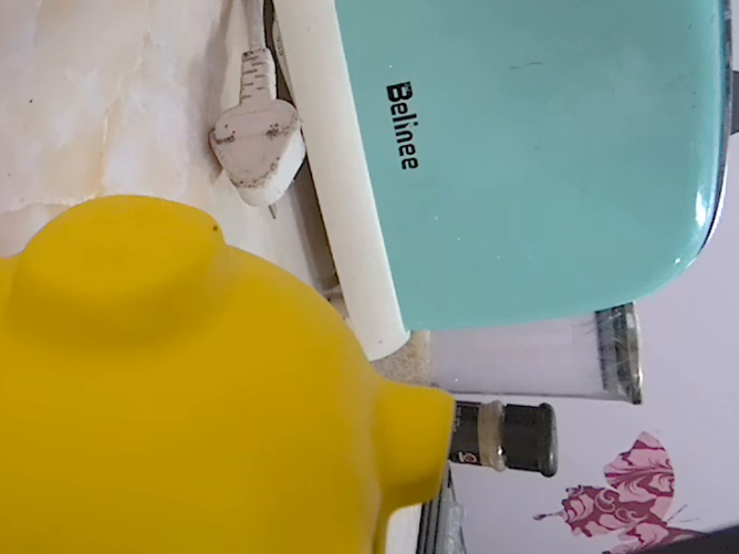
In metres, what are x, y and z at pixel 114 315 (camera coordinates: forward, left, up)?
(0.103, 0.036, -0.006)

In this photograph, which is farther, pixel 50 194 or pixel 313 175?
pixel 313 175

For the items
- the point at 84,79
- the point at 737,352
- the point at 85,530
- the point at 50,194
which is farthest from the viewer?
the point at 737,352

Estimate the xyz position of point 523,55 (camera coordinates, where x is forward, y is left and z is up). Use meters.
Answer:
(0.382, -0.067, 0.098)

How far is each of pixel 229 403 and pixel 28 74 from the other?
0.424ft

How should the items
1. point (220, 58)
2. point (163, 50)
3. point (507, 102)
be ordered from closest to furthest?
point (163, 50) < point (220, 58) < point (507, 102)

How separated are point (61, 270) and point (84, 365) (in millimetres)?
15

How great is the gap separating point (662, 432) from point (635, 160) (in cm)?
42.5

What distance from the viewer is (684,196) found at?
42.2cm

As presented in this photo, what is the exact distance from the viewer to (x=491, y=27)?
0.38 m

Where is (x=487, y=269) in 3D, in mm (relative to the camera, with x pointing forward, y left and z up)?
(444, -57, 6)

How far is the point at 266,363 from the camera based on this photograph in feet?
0.36

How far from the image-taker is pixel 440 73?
384 millimetres

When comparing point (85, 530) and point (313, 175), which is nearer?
point (85, 530)

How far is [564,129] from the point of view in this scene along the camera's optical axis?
40.1cm

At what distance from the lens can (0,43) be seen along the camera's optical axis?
0.17m

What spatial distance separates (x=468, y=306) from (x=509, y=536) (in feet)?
1.59

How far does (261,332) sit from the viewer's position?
11.5cm

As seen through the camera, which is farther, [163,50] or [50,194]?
[163,50]

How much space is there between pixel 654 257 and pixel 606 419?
14.46 inches

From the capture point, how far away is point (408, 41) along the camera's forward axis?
1.232 ft

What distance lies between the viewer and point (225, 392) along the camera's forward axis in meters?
0.10

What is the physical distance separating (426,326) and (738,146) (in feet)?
0.98
